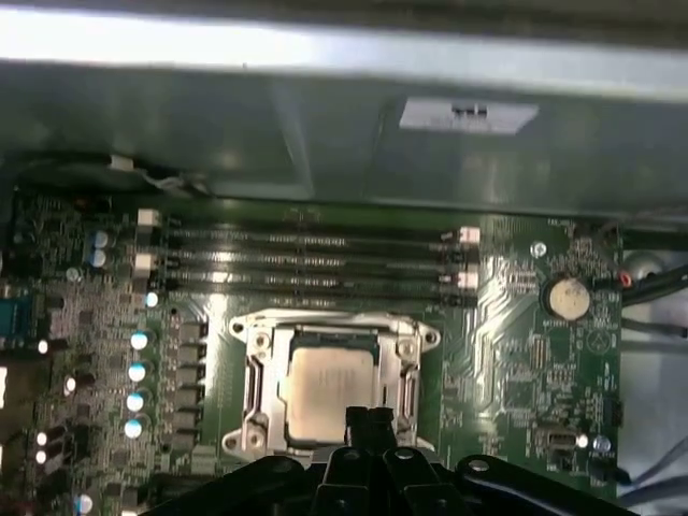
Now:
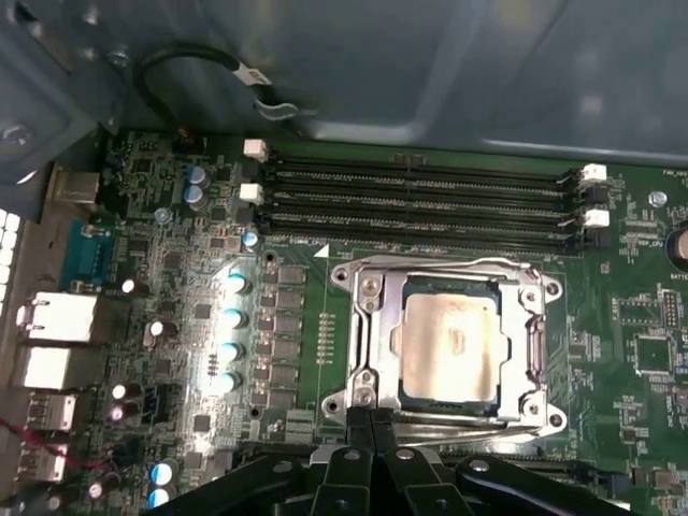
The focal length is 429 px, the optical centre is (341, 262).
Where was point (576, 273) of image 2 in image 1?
[455, 322]
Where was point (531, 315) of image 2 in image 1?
[406, 364]
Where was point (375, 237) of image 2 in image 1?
[270, 290]
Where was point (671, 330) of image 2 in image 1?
[537, 372]
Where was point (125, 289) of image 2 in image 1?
[40, 349]
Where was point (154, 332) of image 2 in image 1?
[69, 387]
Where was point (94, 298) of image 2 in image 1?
[5, 369]
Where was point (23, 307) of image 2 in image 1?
out of view
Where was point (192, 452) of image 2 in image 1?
[113, 482]
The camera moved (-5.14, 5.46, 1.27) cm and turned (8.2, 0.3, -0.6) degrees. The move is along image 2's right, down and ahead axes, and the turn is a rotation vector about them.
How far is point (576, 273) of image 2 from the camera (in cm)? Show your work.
In image 1: (455, 322)
Lens distortion: small
With the camera's turn undone = (455, 322) rotated by (-8.2, -0.3, 0.6) degrees = (455, 387)
Disparity in x = 455 - 576 = -121 px
Pixels from centre = 455 - 341 = 114 px
Depth = (focal length · move right - pixels from centre · move ahead) / disparity = (429 · (-5.14) - 114 · 1.27) / (-121) = (-2205.06 - 144.78) / (-121) = -2349.84 / (-121) = 19.4 cm
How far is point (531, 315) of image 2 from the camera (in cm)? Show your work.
In image 1: (406, 364)
Lens distortion: small
With the camera's turn undone = (406, 364) rotated by (-8.2, -0.3, 0.6) degrees = (405, 432)
Disparity in x = 405 - 531 = -126 px
Pixels from centre = 405 - 341 = 64 px
Depth = (focal length · move right - pixels from centre · move ahead) / disparity = (429 · (-5.14) - 64 · 1.27) / (-126) = (-2205.06 - 81.28) / (-126) = -2286.34 / (-126) = 18.1 cm
